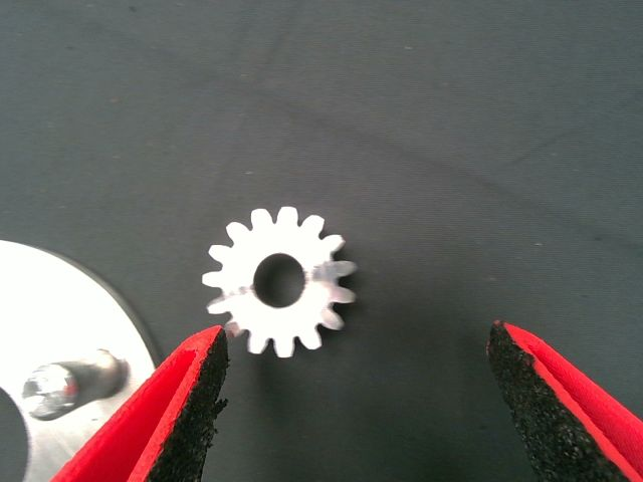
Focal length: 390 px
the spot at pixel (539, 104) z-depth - 135 millimeters
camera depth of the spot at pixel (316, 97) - 136 millimeters
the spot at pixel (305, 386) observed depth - 127 millimeters
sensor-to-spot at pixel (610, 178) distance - 133 millimeters
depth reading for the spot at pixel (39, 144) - 135 millimeters
